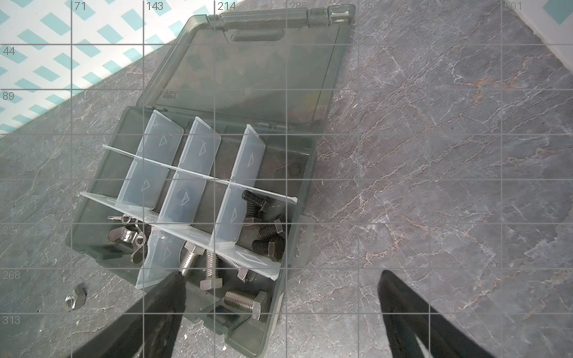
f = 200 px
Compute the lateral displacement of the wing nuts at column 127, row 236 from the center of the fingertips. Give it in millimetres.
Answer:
left: 211
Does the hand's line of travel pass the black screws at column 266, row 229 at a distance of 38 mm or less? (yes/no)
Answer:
No.
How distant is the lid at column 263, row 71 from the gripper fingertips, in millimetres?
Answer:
289
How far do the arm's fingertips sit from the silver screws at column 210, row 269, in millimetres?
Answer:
167
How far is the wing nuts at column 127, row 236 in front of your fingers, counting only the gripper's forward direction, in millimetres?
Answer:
151
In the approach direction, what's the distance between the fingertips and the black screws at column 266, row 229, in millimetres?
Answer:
113
